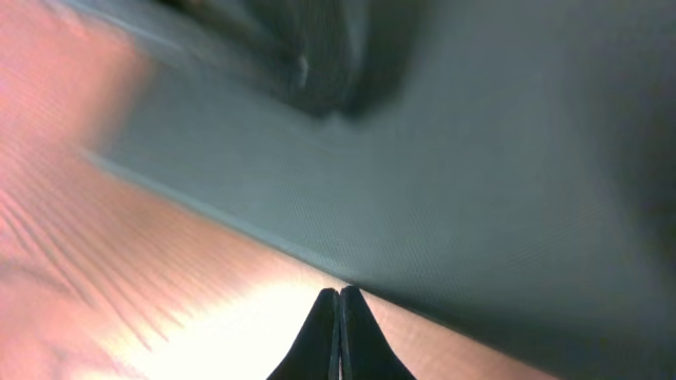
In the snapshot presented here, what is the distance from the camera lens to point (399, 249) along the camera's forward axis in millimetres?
185

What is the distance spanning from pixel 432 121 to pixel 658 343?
0.144m

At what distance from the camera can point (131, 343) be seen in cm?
21.4

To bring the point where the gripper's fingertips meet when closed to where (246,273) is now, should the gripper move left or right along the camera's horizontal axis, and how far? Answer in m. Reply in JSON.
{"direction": "left", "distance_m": 0.053}

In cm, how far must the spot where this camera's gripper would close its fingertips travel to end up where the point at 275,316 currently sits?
11.1

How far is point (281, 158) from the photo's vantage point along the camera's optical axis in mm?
225

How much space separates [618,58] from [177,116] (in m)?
0.287

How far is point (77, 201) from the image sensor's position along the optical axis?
26.6cm

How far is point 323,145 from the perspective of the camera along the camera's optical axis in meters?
0.219

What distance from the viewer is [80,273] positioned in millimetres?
243

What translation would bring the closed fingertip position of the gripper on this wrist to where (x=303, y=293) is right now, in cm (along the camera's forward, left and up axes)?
(9.8, 1.7, -2.5)

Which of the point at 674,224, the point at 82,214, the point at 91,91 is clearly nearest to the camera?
the point at 674,224

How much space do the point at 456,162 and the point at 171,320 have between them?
19.6cm

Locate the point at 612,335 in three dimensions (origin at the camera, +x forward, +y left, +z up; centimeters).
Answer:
(14.8, -12.1, -6.4)

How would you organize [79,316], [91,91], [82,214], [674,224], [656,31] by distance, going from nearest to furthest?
[674,224]
[656,31]
[79,316]
[82,214]
[91,91]

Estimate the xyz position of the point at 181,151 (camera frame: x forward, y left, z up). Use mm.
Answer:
(252, 113, 27)

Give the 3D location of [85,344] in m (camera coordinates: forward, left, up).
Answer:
(0.223, 0.164, -0.103)

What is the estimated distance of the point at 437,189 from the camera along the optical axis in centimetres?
18.9

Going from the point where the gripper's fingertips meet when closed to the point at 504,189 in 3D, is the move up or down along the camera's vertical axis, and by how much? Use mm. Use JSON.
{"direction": "up", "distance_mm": 34}

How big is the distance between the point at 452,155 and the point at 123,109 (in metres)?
0.264

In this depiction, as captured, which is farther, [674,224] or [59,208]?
[59,208]

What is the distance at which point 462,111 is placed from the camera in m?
0.200

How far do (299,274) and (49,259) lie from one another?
8.02 inches

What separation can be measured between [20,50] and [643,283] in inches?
21.54

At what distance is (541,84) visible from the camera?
192 millimetres

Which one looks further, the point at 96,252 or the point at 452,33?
the point at 96,252

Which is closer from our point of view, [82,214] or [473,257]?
[473,257]
